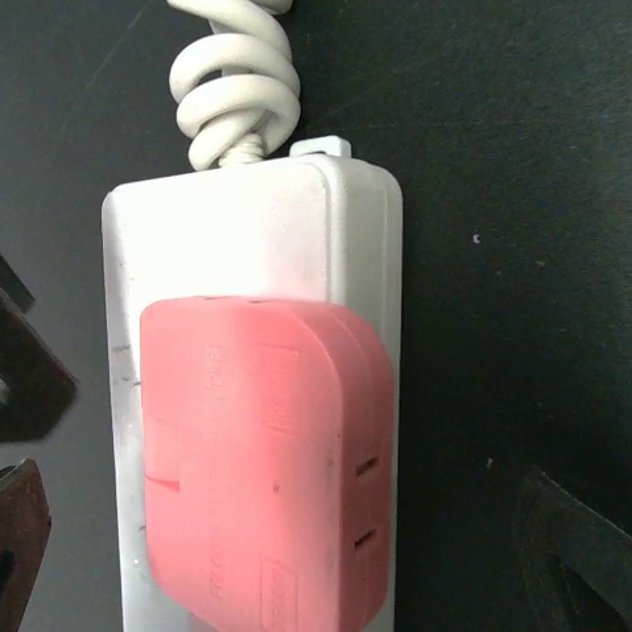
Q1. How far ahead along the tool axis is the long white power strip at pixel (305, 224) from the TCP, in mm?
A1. Approx. 28 mm.

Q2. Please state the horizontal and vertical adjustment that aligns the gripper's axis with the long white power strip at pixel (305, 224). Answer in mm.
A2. 4 mm to the right / 44 mm up.

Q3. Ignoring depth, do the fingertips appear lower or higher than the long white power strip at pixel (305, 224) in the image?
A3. Lower.

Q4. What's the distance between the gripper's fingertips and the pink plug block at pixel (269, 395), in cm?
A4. Approx. 2.1 cm.

